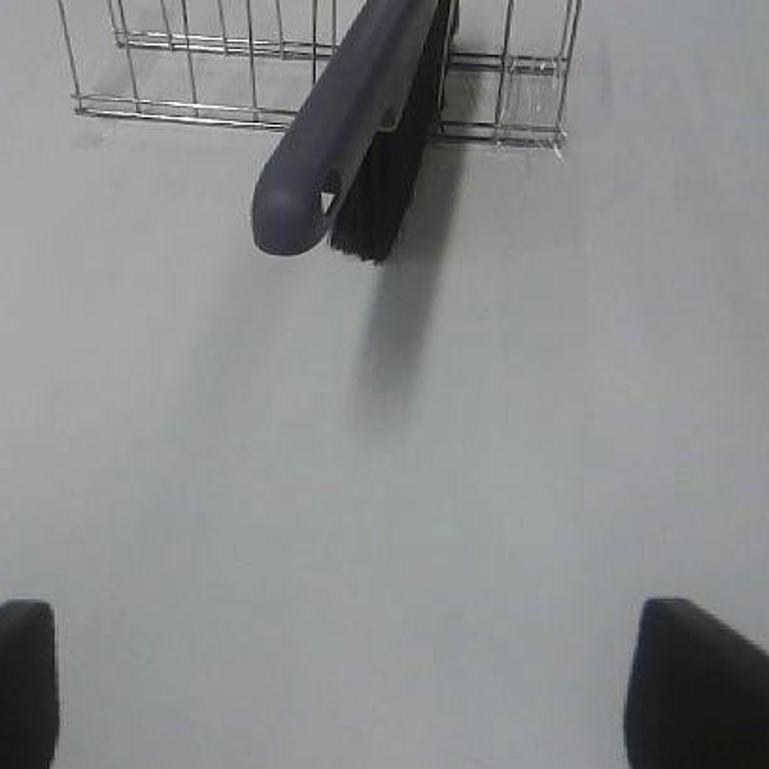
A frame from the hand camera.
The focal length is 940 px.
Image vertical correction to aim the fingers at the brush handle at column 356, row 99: up
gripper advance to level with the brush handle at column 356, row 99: 287 mm
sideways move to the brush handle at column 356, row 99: right: 11 mm
